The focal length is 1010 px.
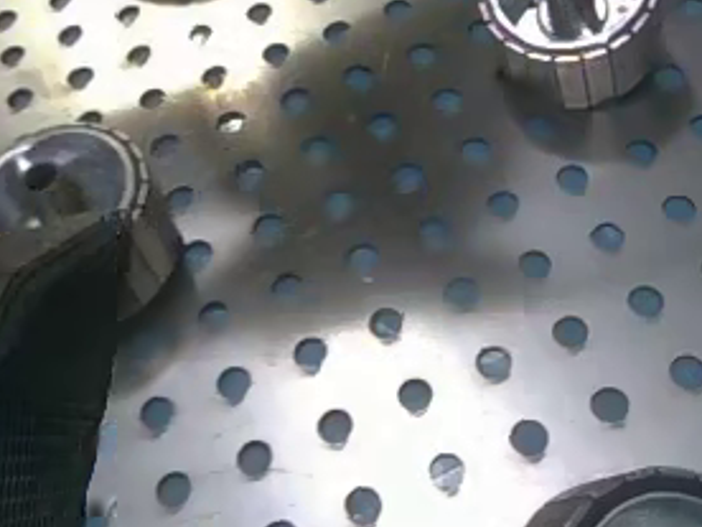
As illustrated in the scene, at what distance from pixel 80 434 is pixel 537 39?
0.134m

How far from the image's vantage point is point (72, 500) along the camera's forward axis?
87 mm

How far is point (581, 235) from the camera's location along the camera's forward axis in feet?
0.609

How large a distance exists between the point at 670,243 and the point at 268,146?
8.4 cm

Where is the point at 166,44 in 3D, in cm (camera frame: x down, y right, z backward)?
(-5.2, -4.3, -23.2)

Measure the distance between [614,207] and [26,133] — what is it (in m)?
0.130

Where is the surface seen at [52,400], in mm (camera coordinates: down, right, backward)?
(11, -24, -82)

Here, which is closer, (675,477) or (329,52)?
(675,477)

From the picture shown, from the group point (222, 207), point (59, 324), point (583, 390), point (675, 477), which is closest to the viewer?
point (59, 324)

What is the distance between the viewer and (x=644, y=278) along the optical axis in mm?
179

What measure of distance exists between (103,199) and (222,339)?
34mm

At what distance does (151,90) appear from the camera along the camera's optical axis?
0.226m

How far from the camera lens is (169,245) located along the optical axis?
191 millimetres

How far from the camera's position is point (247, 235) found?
20.0 cm

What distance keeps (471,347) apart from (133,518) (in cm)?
6.5

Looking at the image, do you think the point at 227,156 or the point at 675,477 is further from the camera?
the point at 227,156

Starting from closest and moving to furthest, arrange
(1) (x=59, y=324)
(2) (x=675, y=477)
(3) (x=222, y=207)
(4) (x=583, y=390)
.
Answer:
(1) (x=59, y=324)
(2) (x=675, y=477)
(4) (x=583, y=390)
(3) (x=222, y=207)

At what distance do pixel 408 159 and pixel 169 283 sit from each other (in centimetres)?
5.4

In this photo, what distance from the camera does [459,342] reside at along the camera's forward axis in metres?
0.179

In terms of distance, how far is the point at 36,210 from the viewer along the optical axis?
18.3cm

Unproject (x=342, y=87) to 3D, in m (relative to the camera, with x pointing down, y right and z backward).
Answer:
(-0.038, -0.002, -0.215)

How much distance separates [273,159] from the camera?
20.8 cm
